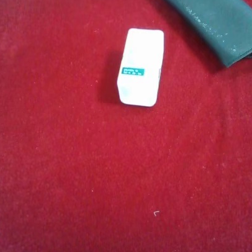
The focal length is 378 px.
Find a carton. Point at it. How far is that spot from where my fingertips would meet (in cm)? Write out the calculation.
Where the fingertips would meet: at (136, 191), depth ≈ 12.0 cm
Carton: at (140, 67), depth ≈ 40.1 cm
Forward = object depth − fingertip depth = 40.1 − 12.0 = 28.1 cm
Right of the fingertips ≈ 1.2 cm
Down from the fingertips ≈ -6.7 cm
Distance = √(forward² + right² + down²) = √(28.1² + 1.2² + (-6.7)²) = 28.9 cm
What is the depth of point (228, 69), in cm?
44.5
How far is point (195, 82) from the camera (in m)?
0.44
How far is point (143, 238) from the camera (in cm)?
34.6
